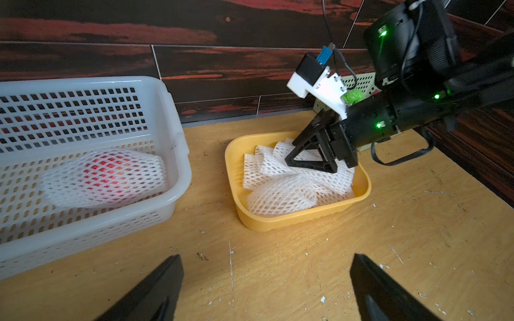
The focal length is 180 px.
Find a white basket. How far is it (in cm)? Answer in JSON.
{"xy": [172, 111], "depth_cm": 27.8}
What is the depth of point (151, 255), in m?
0.247
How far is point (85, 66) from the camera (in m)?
0.284
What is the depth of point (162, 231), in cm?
26.8
